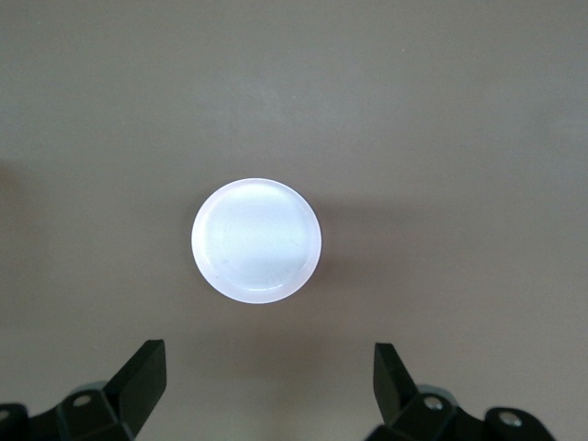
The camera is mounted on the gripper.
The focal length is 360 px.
Compute the depth difference, the surface at (174, 341) minus the surface at (147, 83).
Options: 55 centimeters | 14 centimeters | 7 centimeters | 28 centimeters
Answer:
7 centimeters
Distance of the surface at (233, 363) from the lens?
Options: 56 centimeters | 28 centimeters
Answer:
56 centimeters
Report the depth value at the surface at (359, 396).
Options: 106 centimeters | 57 centimeters
Answer:
57 centimeters
depth of the surface at (265, 169)
Options: 50 centimeters | 149 centimeters | 29 centimeters | 87 centimeters
Answer:
50 centimeters
i need the depth for the surface at (564, 155)
Options: 51 centimeters | 35 centimeters
Answer:
51 centimeters
Check whether the distance from the camera to the surface at (283, 112) is below 20 centimeters.
Options: Yes | No
Answer:
No
